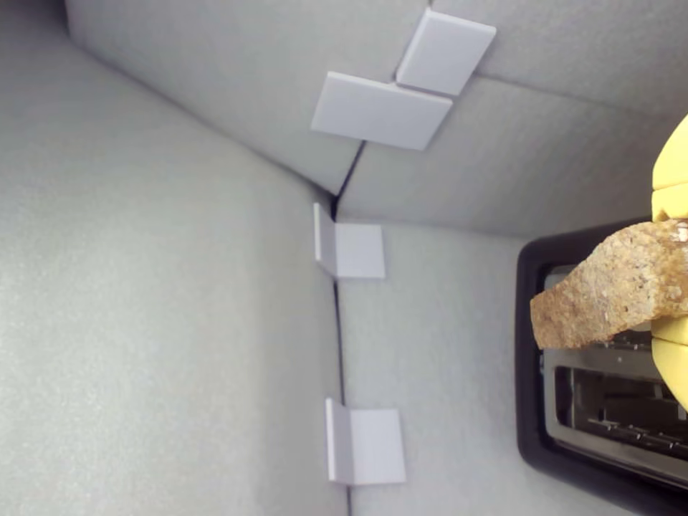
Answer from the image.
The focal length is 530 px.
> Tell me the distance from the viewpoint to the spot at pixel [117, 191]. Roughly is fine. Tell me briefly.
The depth is 44 cm.
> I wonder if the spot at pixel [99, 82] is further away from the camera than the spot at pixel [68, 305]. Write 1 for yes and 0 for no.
1
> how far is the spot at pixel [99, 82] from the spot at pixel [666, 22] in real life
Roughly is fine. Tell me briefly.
roughly 50 cm
